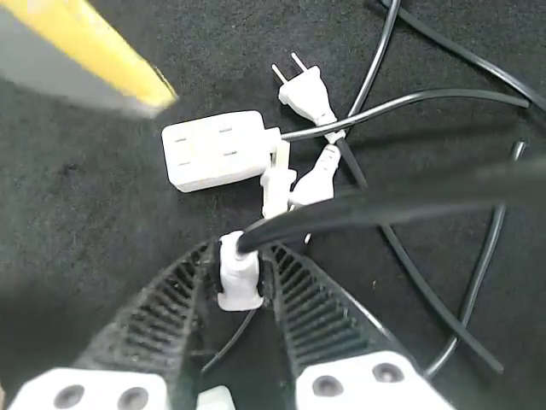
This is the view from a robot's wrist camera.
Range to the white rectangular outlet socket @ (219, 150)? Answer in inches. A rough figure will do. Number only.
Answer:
7
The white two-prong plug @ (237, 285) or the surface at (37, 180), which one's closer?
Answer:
white two-prong plug @ (237, 285)
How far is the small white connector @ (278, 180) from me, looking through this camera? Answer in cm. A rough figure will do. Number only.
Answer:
18
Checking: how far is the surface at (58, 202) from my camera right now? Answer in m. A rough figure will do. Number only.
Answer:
0.20
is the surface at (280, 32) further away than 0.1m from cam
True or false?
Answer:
True.
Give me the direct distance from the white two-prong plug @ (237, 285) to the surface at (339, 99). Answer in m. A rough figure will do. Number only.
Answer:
0.13
